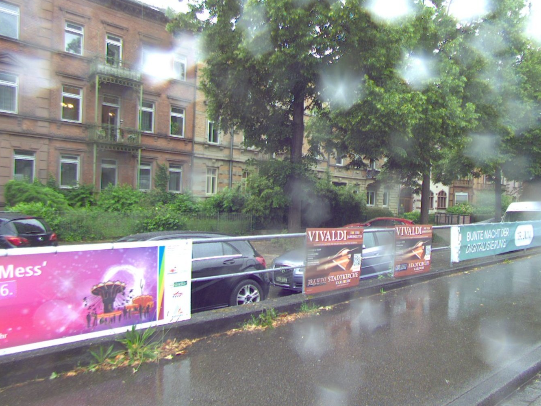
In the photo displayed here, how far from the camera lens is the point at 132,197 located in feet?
74.4

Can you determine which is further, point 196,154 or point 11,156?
point 196,154

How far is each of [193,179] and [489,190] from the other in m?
36.7

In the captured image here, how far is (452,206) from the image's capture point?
4860 cm

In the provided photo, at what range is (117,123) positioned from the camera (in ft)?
82.0

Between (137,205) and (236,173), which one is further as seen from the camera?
(236,173)

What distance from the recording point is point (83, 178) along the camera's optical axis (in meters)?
23.7

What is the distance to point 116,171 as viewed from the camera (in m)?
25.0

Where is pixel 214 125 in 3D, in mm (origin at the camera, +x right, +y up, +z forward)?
(-2325, 3165, 17214)

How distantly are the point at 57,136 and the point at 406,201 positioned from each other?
35.2 meters

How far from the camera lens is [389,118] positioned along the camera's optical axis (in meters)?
11.4

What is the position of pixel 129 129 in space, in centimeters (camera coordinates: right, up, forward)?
(-809, 405, 2386)

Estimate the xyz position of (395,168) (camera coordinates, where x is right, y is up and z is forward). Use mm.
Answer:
(8583, 2286, 27226)

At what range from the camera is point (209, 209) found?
25.9 m

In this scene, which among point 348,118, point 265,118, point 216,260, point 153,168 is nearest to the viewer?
point 216,260

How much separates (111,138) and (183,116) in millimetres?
5658

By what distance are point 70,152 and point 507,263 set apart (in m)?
22.3

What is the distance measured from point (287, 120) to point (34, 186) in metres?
13.0

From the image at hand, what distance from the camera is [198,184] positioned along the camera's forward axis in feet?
92.5

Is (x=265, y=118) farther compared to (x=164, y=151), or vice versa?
(x=164, y=151)

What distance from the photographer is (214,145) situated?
94.7ft

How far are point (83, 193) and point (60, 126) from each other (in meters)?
3.87

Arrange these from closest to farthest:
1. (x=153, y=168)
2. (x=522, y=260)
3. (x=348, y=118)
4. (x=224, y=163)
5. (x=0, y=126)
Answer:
(x=522, y=260)
(x=348, y=118)
(x=0, y=126)
(x=153, y=168)
(x=224, y=163)
